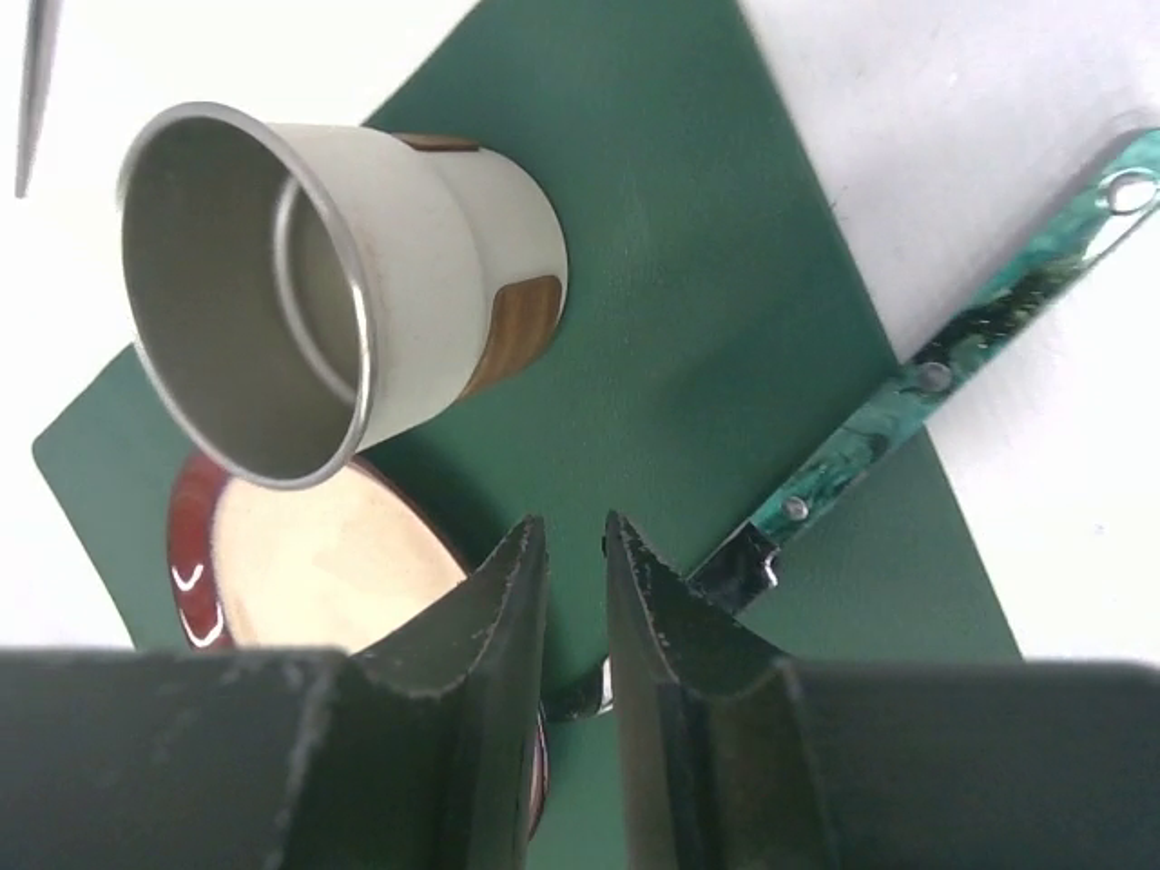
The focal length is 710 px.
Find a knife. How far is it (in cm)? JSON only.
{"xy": [1113, 203], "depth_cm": 13.2}
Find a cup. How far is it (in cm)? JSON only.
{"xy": [276, 363], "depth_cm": 18.2}
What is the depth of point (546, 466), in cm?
22.1
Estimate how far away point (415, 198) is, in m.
0.142
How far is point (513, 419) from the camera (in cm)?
22.1
